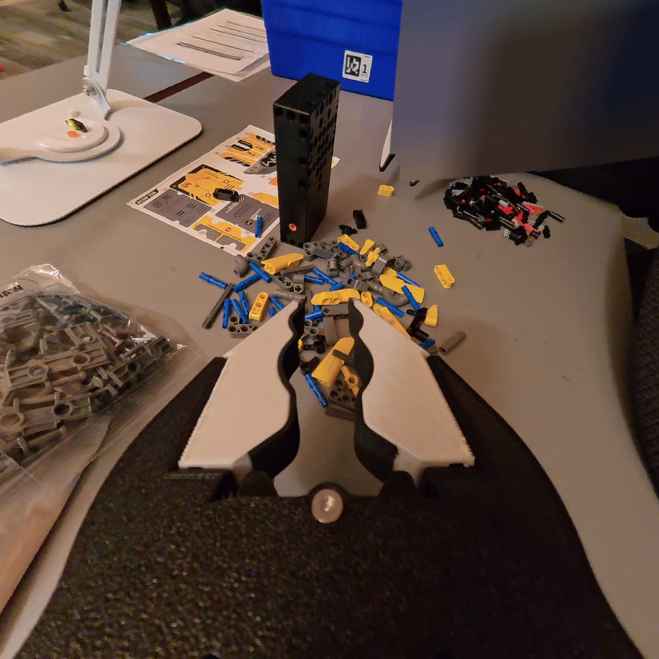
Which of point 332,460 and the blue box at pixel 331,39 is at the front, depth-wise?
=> Point 332,460.
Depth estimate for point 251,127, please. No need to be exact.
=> 35 centimeters.
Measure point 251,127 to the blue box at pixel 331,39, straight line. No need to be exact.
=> 18 centimeters.
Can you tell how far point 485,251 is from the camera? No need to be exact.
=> 27 centimeters.
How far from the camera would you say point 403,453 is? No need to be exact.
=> 7 centimeters.
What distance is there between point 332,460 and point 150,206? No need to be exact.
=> 27 centimeters.
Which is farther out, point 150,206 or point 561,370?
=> Point 150,206.
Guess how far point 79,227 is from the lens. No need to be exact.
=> 24 centimeters.
